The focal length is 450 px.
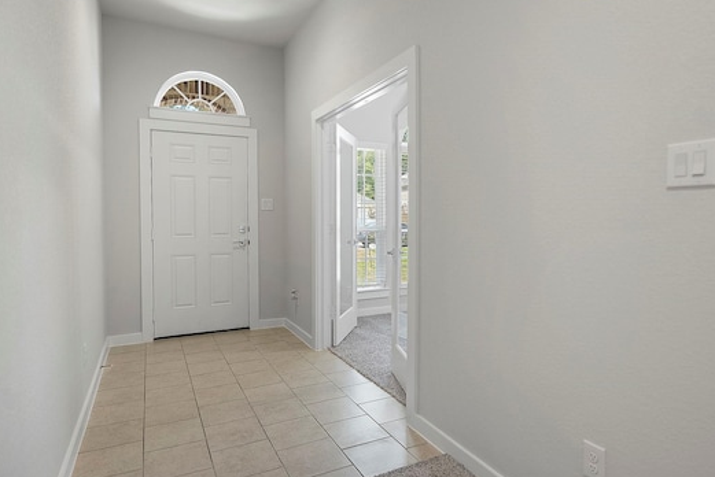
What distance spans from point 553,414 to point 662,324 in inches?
22.0

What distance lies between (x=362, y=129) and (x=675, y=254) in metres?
4.44

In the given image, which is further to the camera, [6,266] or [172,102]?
[172,102]

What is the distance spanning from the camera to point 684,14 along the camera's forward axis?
115cm

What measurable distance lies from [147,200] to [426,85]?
312 cm

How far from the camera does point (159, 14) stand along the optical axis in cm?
403

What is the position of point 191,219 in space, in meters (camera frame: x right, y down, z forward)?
(-1.64, -0.19, 4.49)

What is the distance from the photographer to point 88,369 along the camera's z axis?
2893 millimetres

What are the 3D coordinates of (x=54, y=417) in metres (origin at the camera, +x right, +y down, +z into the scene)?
(-1.20, 0.71, 1.85)

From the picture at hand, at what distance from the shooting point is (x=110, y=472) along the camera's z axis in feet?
7.04

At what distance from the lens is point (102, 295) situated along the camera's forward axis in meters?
3.82

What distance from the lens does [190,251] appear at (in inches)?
177

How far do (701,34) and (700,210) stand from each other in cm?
46

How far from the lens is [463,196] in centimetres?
204

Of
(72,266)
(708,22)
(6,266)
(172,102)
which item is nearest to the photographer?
(708,22)

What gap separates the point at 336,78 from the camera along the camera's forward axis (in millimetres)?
3429

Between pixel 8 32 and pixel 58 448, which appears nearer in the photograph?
pixel 8 32

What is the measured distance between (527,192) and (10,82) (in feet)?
5.67

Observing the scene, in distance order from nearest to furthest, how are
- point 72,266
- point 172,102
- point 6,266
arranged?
1. point 6,266
2. point 72,266
3. point 172,102

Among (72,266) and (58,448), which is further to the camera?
(72,266)

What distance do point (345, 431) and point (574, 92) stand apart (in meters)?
2.01

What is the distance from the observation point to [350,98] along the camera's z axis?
3.12 metres

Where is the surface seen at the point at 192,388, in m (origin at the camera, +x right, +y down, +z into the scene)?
(-1.13, 1.03, 3.16)
